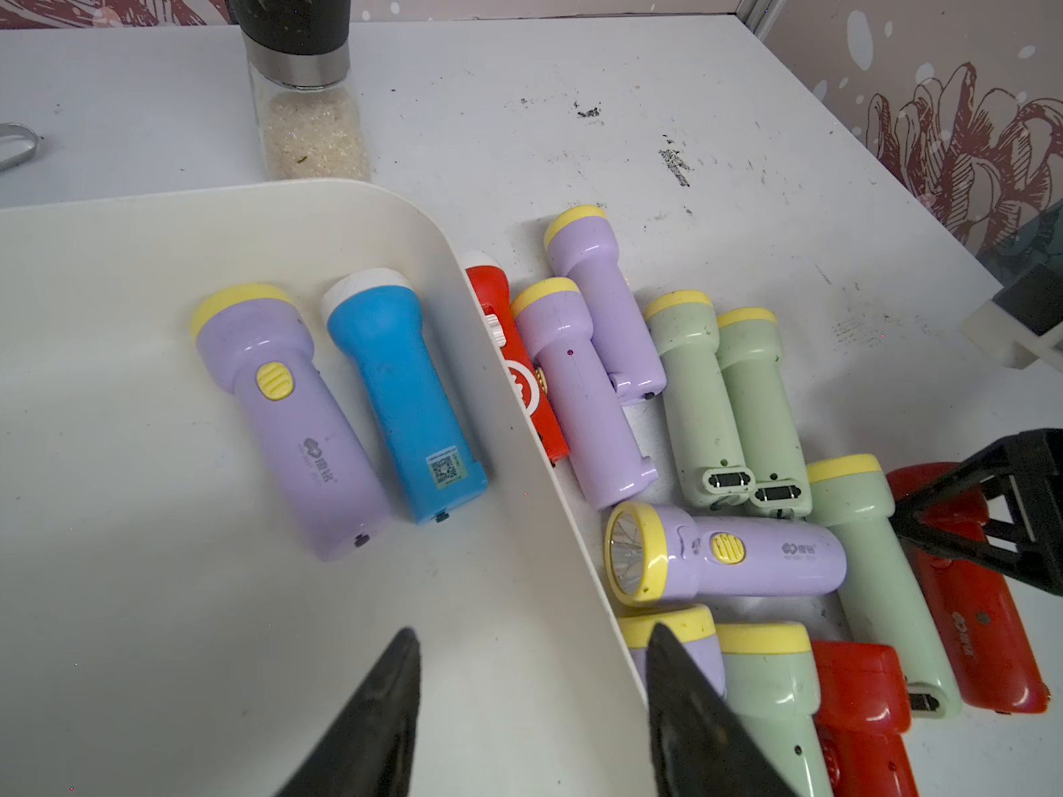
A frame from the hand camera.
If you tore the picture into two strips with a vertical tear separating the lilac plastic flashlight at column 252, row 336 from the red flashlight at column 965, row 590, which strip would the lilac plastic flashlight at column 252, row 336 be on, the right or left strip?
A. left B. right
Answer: A.
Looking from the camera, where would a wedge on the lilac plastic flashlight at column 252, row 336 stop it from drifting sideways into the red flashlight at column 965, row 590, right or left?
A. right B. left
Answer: A.
